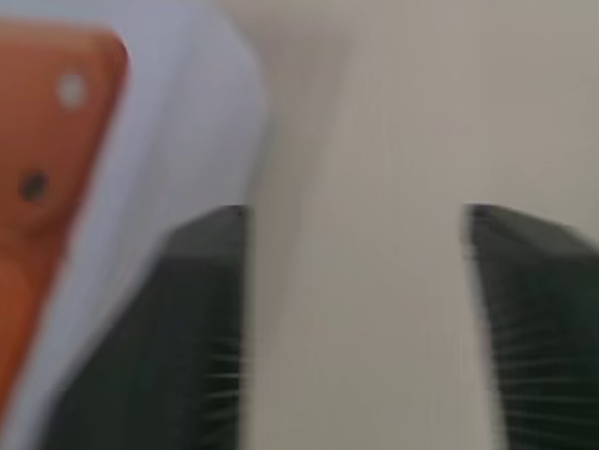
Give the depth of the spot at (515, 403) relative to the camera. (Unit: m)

0.082 metres

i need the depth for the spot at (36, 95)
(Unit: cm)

14.3 centimetres

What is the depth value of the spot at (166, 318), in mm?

71 millimetres

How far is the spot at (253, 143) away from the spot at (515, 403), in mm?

89 millimetres

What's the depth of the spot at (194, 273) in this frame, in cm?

7.6 centimetres

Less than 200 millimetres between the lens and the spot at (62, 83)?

yes

